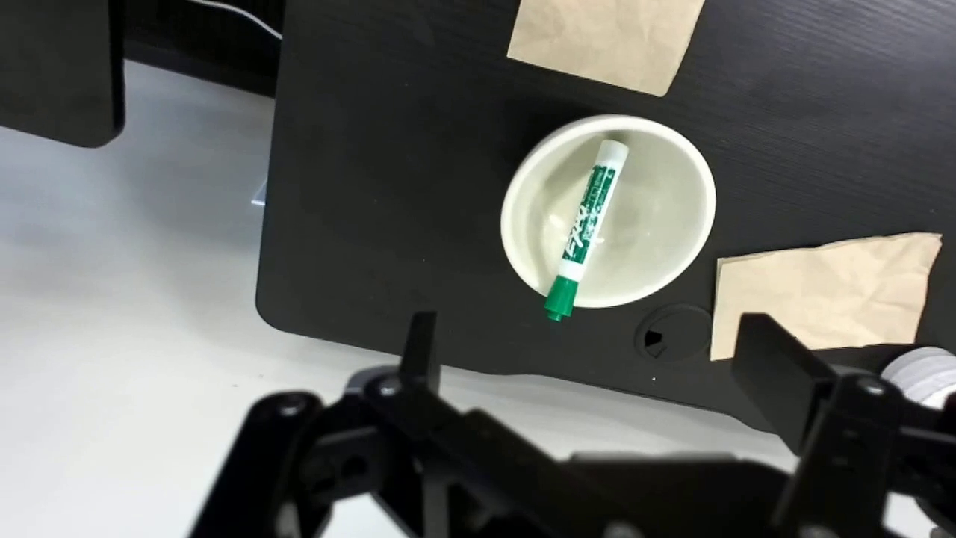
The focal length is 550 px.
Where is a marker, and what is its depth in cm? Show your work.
Position in the image: (586, 224)
Edges: (553, 320), (616, 142)
Span in the image = √((616 - 553)² + (320 - 142)²) = 189 px
Real span ≈ 11.7 cm
Depth = focal length · real span / span in the image = 550 · 11.7 / 189 = 34.0 cm
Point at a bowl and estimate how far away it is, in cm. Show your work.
Position in the image: (662, 217)
Edges: (511, 179), (703, 243)
Span in the image = √((703 - 511)² + (243 - 179)²) = 202 px
Real span ≈ 12.3 cm
Depth = focal length · real span / span in the image = 550 · 12.3 / 202 = 33.5 cm
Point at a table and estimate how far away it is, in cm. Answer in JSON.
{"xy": [373, 246], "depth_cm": 40.9}
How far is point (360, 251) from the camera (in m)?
0.411
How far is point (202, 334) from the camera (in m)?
0.576
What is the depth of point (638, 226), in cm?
37.6
